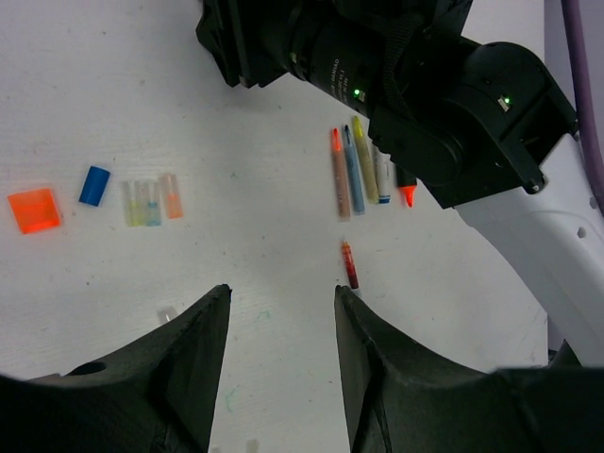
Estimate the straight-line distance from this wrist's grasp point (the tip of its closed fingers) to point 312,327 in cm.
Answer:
28.5

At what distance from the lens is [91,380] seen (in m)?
0.07

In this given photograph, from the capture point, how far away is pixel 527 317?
2.112ft

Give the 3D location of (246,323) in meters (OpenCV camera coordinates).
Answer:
(-0.063, 0.096, 0.378)

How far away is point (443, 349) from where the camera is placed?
53.1cm

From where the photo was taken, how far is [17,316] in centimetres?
28.1

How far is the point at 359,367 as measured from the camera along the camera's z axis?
0.301 feet

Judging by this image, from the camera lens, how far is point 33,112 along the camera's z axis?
0.28 metres

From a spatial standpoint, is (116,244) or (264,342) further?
(264,342)

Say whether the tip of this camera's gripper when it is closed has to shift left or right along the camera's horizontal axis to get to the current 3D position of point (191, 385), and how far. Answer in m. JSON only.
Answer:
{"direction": "left", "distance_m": 0.021}

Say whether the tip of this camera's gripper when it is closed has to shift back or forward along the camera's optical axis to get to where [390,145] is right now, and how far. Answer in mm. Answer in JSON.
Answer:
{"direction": "forward", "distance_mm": 60}

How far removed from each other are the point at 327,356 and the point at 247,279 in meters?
0.14

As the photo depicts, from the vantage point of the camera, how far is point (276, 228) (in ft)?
1.28

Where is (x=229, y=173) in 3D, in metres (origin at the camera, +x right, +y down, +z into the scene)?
(-0.077, -0.055, 0.361)

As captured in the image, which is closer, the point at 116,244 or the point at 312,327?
the point at 116,244

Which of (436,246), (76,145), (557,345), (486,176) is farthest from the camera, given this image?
(557,345)

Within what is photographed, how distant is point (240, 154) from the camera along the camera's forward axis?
0.37 meters

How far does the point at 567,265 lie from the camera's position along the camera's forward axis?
20.4cm

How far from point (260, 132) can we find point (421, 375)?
339mm

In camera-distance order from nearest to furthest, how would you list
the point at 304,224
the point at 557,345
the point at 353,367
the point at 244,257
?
the point at 353,367 < the point at 244,257 < the point at 304,224 < the point at 557,345

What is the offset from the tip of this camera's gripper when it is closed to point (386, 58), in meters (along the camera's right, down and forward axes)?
(0.048, -0.112, 0.038)

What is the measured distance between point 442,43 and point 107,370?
21.0 cm

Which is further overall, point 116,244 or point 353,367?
point 116,244

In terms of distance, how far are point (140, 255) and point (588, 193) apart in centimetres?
32.8

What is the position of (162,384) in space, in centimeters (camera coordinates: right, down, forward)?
(-2.9, 3.1, 7.3)

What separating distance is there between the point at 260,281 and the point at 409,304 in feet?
0.72

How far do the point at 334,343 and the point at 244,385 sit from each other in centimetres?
11.4
